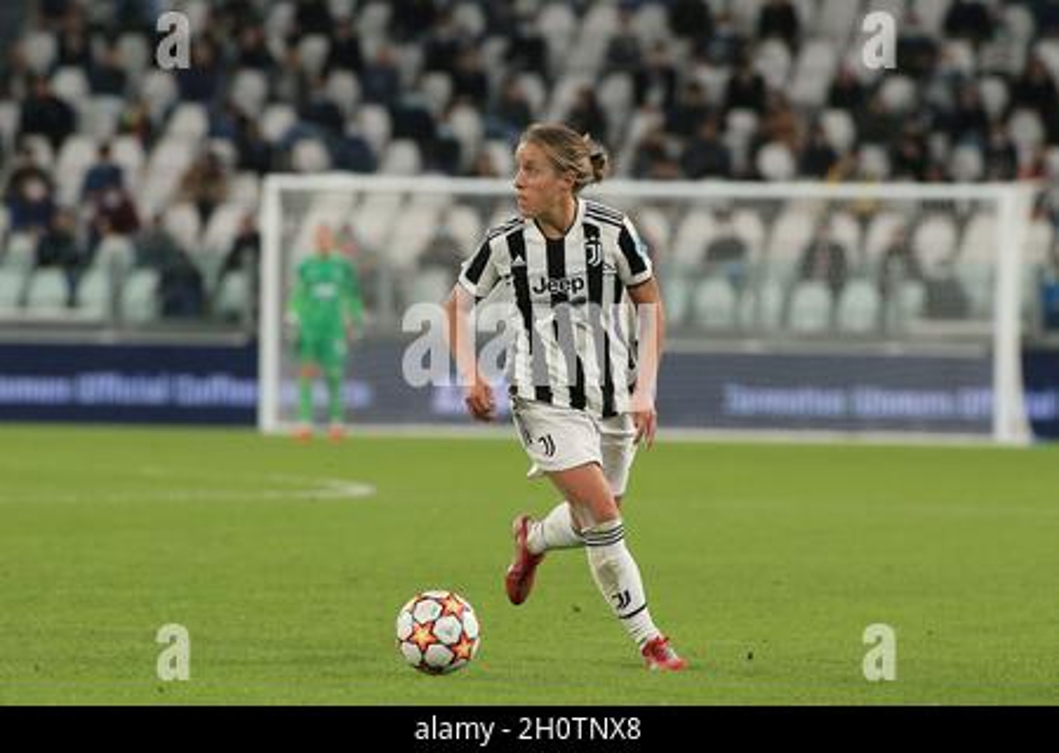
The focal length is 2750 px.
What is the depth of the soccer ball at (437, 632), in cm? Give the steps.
Opposite edges: (394, 632), (480, 632)
Actual span ≈ 30.4 cm
Apparent span = 480 - 394 = 86 px
Depth = focal length * actual span / apparent span = 2750 * 30.4 / 86 = 972.1 cm
